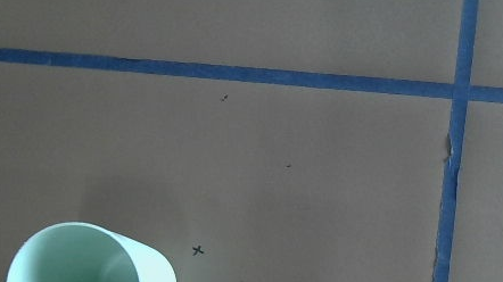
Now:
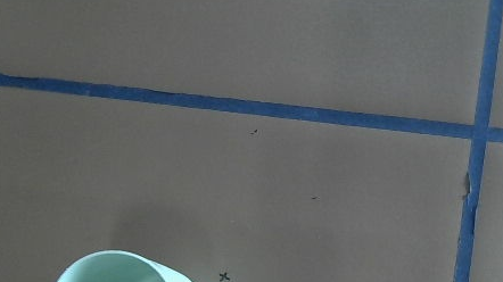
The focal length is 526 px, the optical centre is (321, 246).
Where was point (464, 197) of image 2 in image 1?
[446, 160]
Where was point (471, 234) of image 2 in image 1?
[453, 199]
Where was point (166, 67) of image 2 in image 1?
[130, 32]
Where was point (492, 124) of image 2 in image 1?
[473, 82]
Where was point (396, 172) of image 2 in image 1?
[374, 135]
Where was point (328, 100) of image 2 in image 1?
[300, 62]
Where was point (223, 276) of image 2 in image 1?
[197, 250]
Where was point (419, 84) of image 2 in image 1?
[396, 42]
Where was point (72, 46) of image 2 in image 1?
[31, 13]
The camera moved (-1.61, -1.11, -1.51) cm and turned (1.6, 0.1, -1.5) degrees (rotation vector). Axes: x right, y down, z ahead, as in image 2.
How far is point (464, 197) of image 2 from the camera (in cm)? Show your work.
Match in image 1: (446, 160)
Lens distortion: small
Corrected for the turn = (446, 160) rotated by (-1.6, -0.1, 1.5) degrees = (447, 178)
Disparity in y = 178 - 197 = -19 px
Pixels from centre = 178 - 246 = -68 px
Depth = (focal length × move down - pixels from centre × move ahead) / disparity = (526 × (-1.11) - (-68) × (-1.51)) / (-19) = (-583.86 - 102.68) / (-19) = -686.54 / (-19) = 36.1 cm
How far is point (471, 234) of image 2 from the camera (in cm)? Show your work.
Match in image 1: (453, 199)
Lens distortion: small
Corrected for the turn = (453, 199) rotated by (-1.6, -0.1, 1.5) degrees = (453, 217)
Disparity in x = 453 - 471 = -18 px
Pixels from centre = 453 - 321 = 132 px
Depth = (focal length × move right - pixels from centre × move ahead) / disparity = (526 × (-1.61) - 132 × (-1.51)) / (-18) = (-846.86 - (-199.32)) / (-18) = -647.54 / (-18) = 36.0 cm
